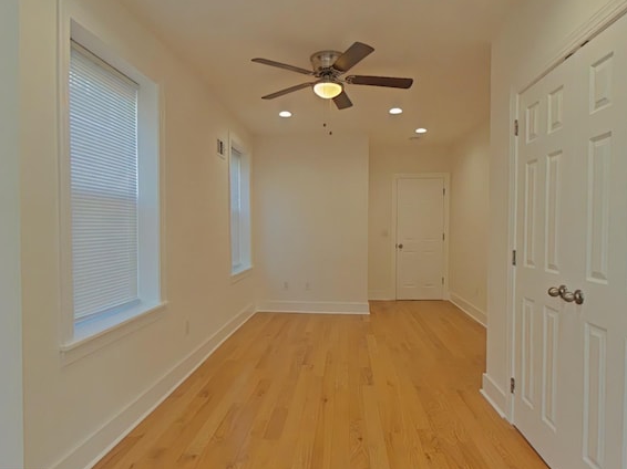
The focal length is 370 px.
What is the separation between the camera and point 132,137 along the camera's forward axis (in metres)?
2.61

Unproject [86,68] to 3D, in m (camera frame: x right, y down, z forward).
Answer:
(-1.29, -0.95, 2.14)

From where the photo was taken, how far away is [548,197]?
1.96 metres

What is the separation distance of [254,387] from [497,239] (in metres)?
2.12

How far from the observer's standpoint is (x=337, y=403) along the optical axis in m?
2.63

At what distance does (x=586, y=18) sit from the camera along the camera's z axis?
1661 mm

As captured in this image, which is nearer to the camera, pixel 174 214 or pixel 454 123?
pixel 174 214

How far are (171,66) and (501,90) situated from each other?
2.42 metres

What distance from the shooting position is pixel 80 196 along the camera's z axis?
208cm

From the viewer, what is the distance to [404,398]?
107 inches

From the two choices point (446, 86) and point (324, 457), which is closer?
point (324, 457)

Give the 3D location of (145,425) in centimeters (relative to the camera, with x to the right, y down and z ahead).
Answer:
(-105, 120, 235)

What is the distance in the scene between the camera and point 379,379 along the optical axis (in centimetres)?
304

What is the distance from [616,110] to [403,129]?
12.7 ft

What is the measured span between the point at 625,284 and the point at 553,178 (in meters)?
0.70

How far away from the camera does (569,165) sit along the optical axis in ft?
5.80

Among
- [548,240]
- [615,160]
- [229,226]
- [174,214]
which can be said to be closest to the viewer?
[615,160]

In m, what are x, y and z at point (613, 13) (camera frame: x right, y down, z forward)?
(1.20, -0.88, 1.49)

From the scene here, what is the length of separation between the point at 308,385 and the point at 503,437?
137 centimetres

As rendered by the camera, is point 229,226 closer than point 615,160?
No

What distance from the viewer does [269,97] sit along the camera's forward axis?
10.1 ft

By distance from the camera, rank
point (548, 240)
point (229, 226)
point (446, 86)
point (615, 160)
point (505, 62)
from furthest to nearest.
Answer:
1. point (229, 226)
2. point (446, 86)
3. point (505, 62)
4. point (548, 240)
5. point (615, 160)

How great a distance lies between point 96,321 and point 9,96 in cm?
128
